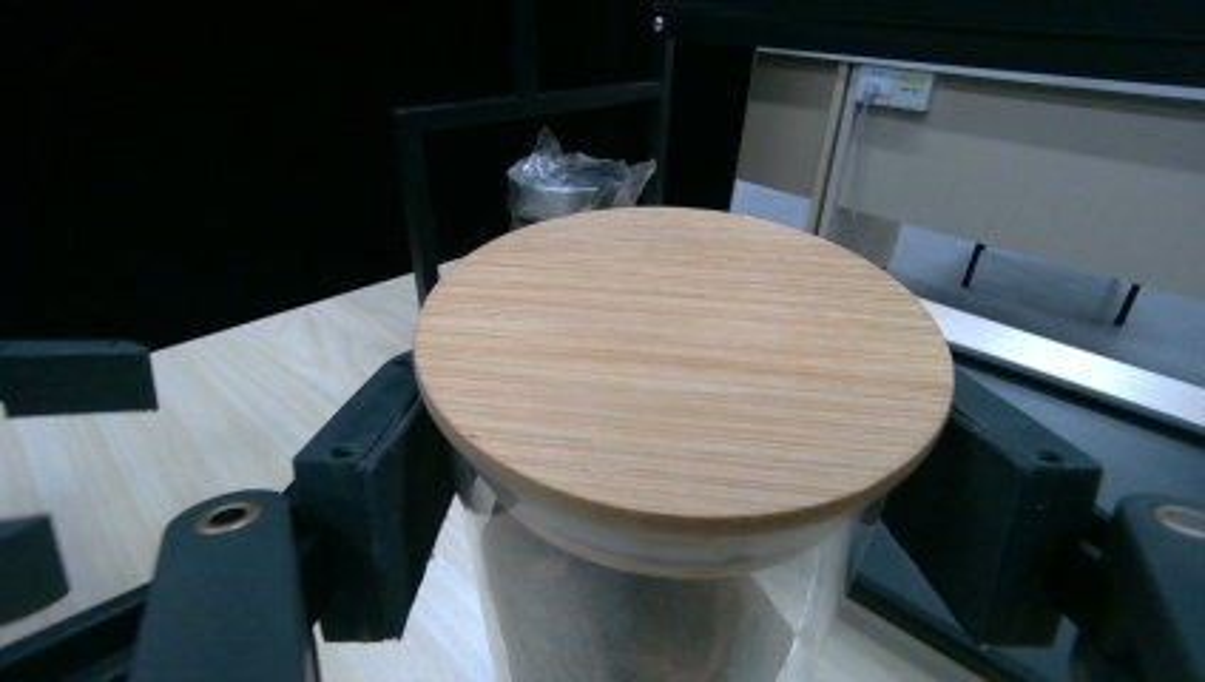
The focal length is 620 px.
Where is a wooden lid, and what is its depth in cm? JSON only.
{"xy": [689, 373], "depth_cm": 6.9}
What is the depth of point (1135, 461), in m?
0.281
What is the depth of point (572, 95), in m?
0.359
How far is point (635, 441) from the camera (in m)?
0.060
